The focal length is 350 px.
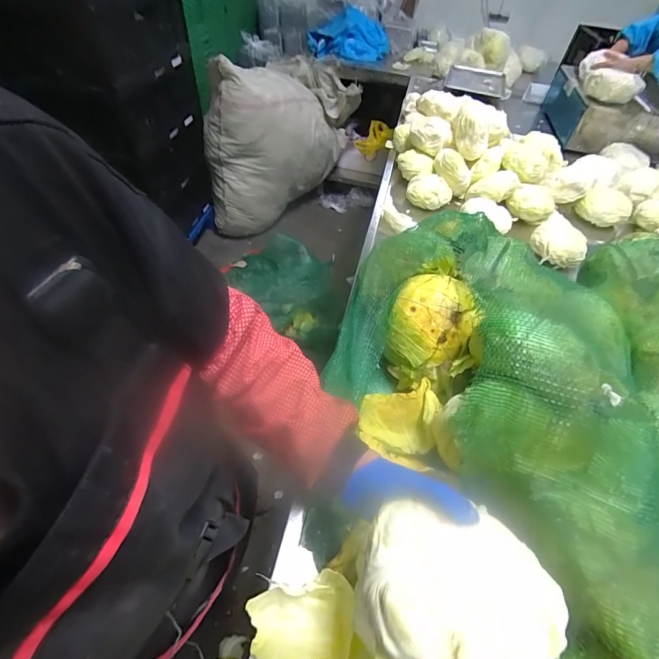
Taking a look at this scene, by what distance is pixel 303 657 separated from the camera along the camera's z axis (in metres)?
0.370

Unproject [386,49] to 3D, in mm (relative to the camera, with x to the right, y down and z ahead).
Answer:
(269, -1335, 1687)

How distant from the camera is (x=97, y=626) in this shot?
0.227 meters

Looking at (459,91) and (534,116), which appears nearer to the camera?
(459,91)

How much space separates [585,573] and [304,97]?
1945 millimetres

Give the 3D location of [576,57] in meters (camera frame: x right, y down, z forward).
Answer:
(0.951, -1.047, 1.362)

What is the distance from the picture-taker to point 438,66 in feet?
4.996

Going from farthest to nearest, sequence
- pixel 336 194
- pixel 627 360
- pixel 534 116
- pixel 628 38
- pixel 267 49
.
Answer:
1. pixel 336 194
2. pixel 267 49
3. pixel 534 116
4. pixel 628 38
5. pixel 627 360

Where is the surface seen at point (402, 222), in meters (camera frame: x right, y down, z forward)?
(0.196, -0.286, 0.951)

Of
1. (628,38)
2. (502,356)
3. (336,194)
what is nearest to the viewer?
(502,356)

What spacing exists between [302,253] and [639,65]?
4.538 feet

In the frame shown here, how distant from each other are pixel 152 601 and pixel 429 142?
114.8 cm

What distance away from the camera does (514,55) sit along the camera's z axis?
150.5 cm

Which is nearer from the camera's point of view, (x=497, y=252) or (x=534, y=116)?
(x=497, y=252)

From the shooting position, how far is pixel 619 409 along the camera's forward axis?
436 mm

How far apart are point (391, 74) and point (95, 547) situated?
199.3 cm

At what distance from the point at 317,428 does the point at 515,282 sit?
1.461 feet

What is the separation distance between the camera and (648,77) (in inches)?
41.83

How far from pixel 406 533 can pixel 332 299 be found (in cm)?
140.5

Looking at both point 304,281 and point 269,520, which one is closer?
point 269,520

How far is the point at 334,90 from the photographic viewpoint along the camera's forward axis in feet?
5.591

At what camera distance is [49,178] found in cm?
18.3

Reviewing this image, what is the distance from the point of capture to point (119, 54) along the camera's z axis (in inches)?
42.29
